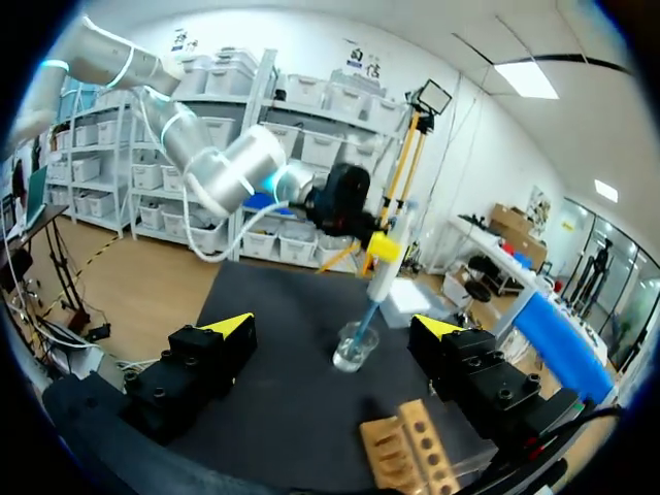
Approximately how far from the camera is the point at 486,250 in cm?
174.9

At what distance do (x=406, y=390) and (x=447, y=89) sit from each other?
2838 mm

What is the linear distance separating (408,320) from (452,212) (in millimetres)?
2580

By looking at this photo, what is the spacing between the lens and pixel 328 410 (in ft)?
0.908

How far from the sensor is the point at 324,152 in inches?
58.00

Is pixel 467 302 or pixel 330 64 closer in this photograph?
pixel 330 64

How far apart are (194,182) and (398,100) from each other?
7.493ft

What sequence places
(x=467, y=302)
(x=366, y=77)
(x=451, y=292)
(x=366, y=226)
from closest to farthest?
1. (x=366, y=226)
2. (x=366, y=77)
3. (x=467, y=302)
4. (x=451, y=292)

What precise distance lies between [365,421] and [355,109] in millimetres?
1760

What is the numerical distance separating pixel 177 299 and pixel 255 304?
3.946 ft

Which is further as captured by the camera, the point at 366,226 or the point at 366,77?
the point at 366,77

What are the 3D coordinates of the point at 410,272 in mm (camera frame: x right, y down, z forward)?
(927, 390, 2515)

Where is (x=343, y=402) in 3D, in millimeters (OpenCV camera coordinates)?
(16, 278, 297)

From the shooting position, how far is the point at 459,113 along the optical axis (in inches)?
79.01

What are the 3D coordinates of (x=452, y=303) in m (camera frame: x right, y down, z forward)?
(1.288, 0.691, 2.067)

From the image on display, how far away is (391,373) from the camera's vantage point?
0.373 meters

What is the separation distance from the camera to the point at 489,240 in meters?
1.741

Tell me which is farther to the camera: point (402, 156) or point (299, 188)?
point (402, 156)

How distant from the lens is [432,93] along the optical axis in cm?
118.4

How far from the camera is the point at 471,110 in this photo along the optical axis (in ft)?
6.561

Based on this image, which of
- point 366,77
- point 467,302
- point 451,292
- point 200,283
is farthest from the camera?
point 451,292

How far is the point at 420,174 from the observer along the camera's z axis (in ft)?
7.528

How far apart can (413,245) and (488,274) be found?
1389 millimetres
